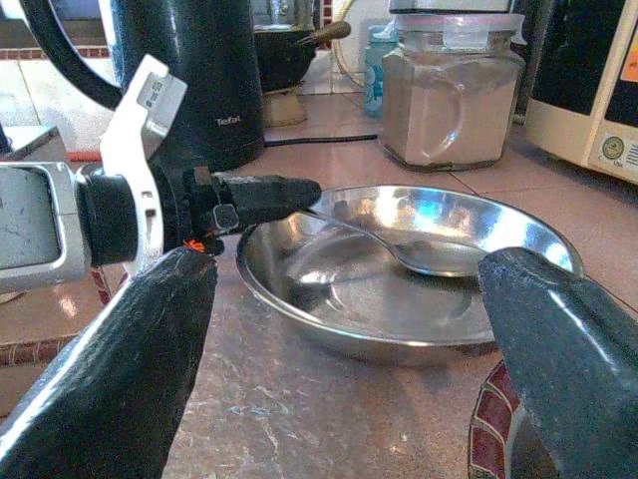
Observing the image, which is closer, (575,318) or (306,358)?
(575,318)

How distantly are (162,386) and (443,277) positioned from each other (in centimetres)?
20.6

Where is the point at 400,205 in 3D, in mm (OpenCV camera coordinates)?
(61, -21, 287)

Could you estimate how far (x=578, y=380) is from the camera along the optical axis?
6.4cm

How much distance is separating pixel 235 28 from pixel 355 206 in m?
0.23

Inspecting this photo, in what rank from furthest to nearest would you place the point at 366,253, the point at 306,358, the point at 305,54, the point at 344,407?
the point at 305,54 → the point at 366,253 → the point at 306,358 → the point at 344,407

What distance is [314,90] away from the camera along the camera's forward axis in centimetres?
83.7

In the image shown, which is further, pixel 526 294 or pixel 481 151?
pixel 481 151

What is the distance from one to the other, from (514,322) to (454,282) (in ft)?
0.54

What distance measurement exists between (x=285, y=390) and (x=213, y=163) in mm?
299

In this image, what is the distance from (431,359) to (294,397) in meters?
0.06

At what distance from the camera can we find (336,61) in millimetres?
812

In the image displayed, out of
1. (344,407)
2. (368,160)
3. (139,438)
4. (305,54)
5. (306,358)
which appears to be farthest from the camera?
(305,54)

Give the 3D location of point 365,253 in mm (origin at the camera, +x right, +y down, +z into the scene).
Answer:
(33, 14, 268)

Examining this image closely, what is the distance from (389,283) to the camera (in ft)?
0.80

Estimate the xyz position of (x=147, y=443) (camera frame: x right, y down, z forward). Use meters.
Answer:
(-0.027, 0.033, 0.063)

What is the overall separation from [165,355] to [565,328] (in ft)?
0.23

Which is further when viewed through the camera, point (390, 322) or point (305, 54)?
point (305, 54)

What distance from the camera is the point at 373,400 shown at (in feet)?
0.57

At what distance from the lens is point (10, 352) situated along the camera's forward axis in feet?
1.20

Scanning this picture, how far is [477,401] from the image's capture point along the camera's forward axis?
17.3 cm

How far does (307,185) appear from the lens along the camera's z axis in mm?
262

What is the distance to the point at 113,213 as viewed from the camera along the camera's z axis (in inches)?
7.46
